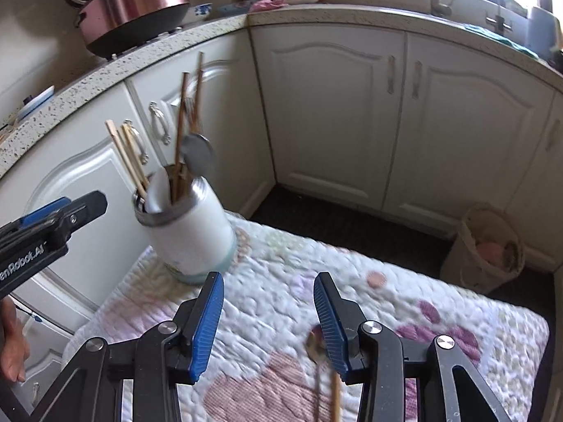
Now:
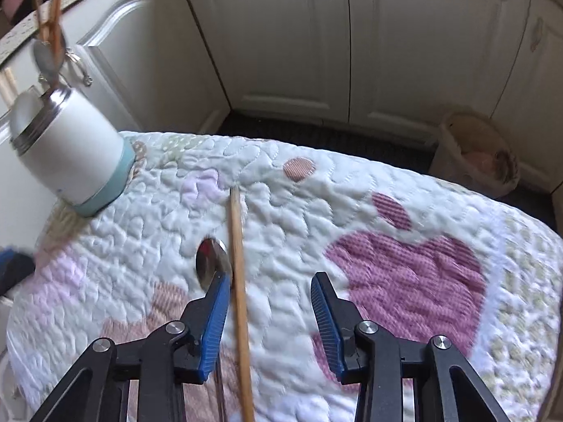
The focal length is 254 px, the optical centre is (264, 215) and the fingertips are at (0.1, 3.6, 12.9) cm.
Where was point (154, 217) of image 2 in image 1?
[266, 301]
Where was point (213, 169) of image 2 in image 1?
[315, 271]
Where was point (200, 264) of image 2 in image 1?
[308, 341]
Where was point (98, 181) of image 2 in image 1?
[212, 262]
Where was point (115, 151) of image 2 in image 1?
[228, 239]
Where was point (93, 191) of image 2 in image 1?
[205, 269]
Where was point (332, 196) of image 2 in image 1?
[396, 301]
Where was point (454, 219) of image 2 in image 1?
[466, 316]
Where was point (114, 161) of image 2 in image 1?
[227, 247]
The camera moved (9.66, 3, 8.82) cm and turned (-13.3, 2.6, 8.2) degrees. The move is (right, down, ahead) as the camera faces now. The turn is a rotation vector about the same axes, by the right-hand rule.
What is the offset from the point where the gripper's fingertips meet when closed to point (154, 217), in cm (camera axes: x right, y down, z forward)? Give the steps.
In image 1: (266, 301)
Lens distortion: too large to triangulate
Estimated depth ≈ 21.1 cm
Right of the camera ≈ -9.8 cm
Down from the camera ≈ 0.2 cm
From the fingertips = (right, down, depth) - fingertips = (-9.8, 0.2, 21.1) - (0.1, 3.6, 12.9) = (-9.9, -3.4, 8.2) cm
Would closing now pinch that exact spot? no
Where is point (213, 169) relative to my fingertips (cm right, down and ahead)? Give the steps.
In image 1: (315, 271)
Lens distortion: small
Corrected for the turn = (315, 271) rotated by (13.3, -2.6, -8.2) degrees = (305, 204)
Disparity in x = 305 - 213 = 92 px
Pixels from centre = 305 - 264 = 41 px
Depth = (focal length · move right - pixels from centre · move ahead) / disparity = (254 · 9.66 - 41 · 8.82) / 92 = (2453.64 - 361.62) / 92 = 2092.02 / 92 = 22.7 cm
Right of the camera = (x - centre x) · depth / focal length = (213 - 264) · 22.7 / 254 = -4.6 cm
Down from the camera = (y - centre y) · depth / focal length = (169 - 215) · 22.7 / 254 = -4.1 cm
From the fingertips = (right, down, depth) - fingertips = (-4.6, -4.1, 22.7) - (0.1, 3.6, 12.9) = (-4.7, -7.7, 9.8) cm
Would closing now pinch that exact spot? no
